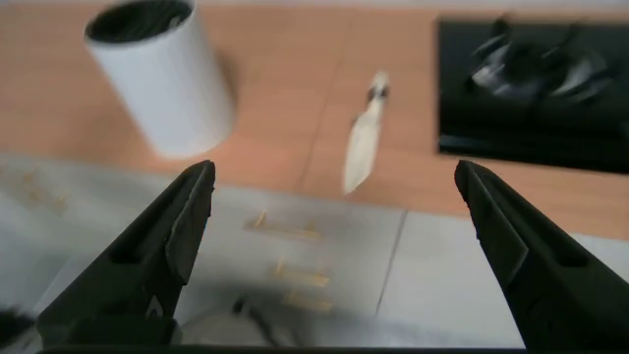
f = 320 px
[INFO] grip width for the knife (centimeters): 4.3
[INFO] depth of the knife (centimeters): 47.1
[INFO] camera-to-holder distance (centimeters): 41.9
